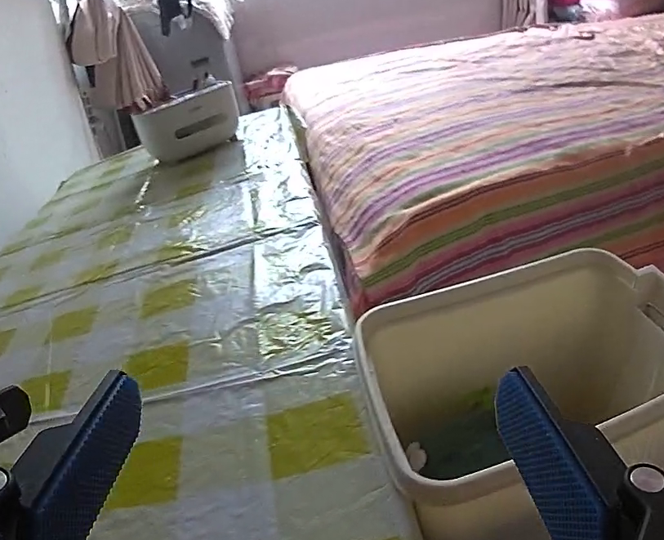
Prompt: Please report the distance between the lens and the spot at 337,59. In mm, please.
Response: 2720 mm or so.

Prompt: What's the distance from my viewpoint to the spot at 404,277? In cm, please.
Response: The depth is 47.6 cm.

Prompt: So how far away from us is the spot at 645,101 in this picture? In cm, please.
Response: 63.2 cm or so.

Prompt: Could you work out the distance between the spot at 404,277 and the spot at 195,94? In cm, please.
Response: About 63.8 cm.

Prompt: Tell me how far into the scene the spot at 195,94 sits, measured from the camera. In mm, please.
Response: Roughly 901 mm from the viewpoint.

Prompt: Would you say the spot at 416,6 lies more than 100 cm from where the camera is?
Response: Yes

